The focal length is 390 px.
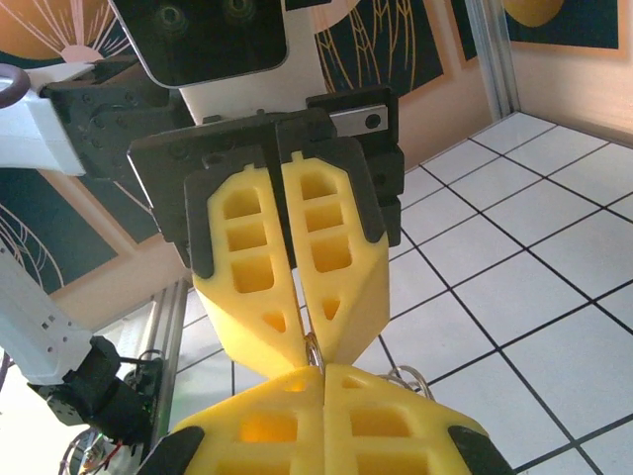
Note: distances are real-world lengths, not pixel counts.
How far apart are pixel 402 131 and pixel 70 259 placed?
67.8 centimetres

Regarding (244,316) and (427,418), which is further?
(244,316)

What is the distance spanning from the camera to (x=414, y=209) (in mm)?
622

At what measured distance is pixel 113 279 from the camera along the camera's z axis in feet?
2.541

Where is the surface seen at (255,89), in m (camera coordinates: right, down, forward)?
(-0.021, -0.053, 0.136)

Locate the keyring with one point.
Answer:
[315, 346]

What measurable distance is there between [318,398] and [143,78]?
0.214 m

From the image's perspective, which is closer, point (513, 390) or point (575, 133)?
point (513, 390)

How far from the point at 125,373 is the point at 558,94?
0.829m

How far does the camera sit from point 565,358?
346 mm

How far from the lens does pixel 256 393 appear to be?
75mm

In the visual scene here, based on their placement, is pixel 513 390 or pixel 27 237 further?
pixel 27 237

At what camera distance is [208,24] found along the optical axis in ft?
0.345

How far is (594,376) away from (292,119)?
34.6 centimetres

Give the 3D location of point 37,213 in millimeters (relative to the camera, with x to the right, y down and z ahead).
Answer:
(-495, -50, 686)

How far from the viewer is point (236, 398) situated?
0.074 meters

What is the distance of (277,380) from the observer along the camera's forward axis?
0.266 feet

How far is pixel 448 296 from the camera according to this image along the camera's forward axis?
0.459 metres
